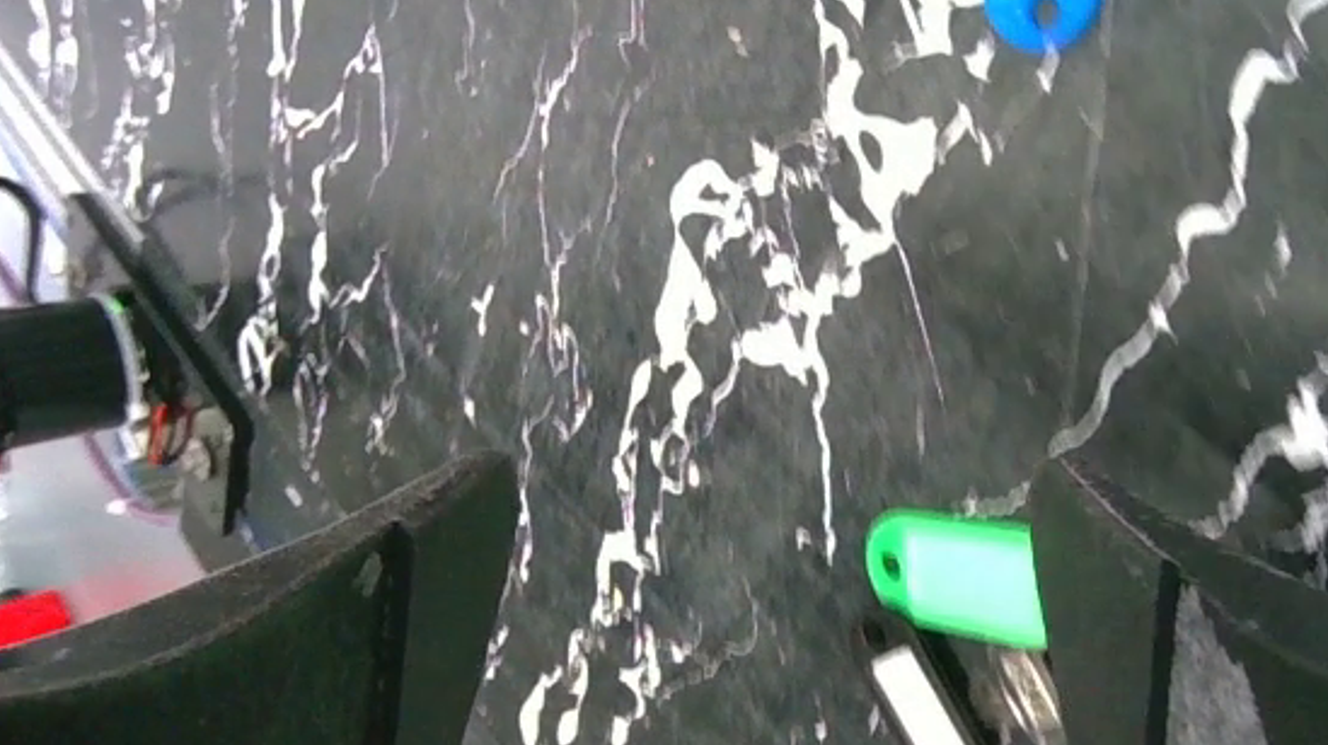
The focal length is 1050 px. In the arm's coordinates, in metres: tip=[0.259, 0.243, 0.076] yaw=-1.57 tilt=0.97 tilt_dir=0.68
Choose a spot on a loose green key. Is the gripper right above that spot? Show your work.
Loose green key: pixel (961, 576)
Going straight down, the gripper lands at: (998, 400)
Error right in the image ≈ -0.005 m
Error up in the image ≈ -0.034 m
Image right, in the arm's axes = (cos(yaw), sin(yaw)) = (cos(-1.57), sin(-1.57)) = (0.001, -1.000)
Image up, in the arm's axes = (-sin(yaw), cos(yaw)) = (1.000, 0.001)
Move = error right × image right + error up × image up = -0.005 × (0.001, -1.000) + (-0.034) × (1.000, 0.001) = (-0.034, 0.005) m
Goal = tip + move = (0.259, 0.243) + (-0.034, 0.005) = (0.225, 0.248) m
Length of the move = √((-0.034)² + 0.005²) = 0.034 m
Lined up (within 0.02 m)? 0.034 ≥ 0.02, so no
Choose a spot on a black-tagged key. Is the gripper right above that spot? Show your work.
Black-tagged key: pixel (927, 717)
Going straight down, the gripper lands at: (998, 400)
Error right in the image ≈ -0.013 m
Error up in the image ≈ -0.068 m
Image right, in the arm's axes = (cos(yaw), sin(yaw)) = (cos(-1.57), sin(-1.57)) = (0.001, -1.000)
Image up, in the arm's axes = (-sin(yaw), cos(yaw)) = (1.000, 0.001)
Move = error right × image right + error up × image up = -0.013 × (0.001, -1.000) + (-0.068) × (1.000, 0.001) = (-0.068, 0.013) m
Goal = tip + move = (0.259, 0.243) + (-0.068, 0.013) = (0.191, 0.256) m
Length of the move = √((-0.068)² + 0.013²) = 0.069 m
Lined up (within 0.02 m)? 0.069 ≥ 0.02, so no
